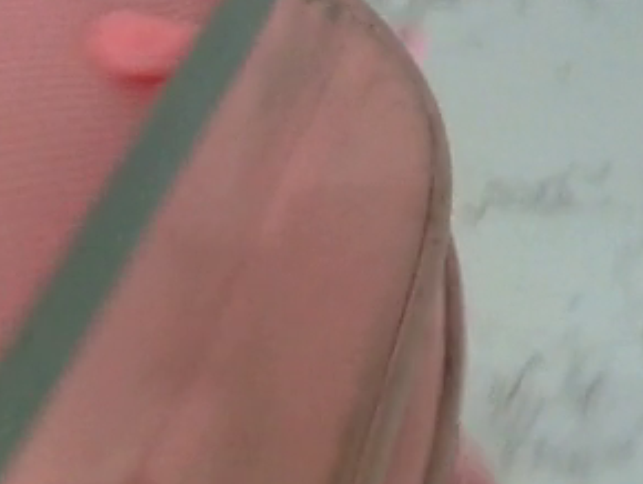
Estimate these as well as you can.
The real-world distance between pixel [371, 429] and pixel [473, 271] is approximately 24 centimetres.
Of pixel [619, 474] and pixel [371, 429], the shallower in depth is pixel [371, 429].
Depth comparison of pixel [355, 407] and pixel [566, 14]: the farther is pixel [566, 14].
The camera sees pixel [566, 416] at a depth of 37 centimetres.
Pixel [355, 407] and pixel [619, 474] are 26 centimetres apart.
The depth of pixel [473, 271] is 37 centimetres.
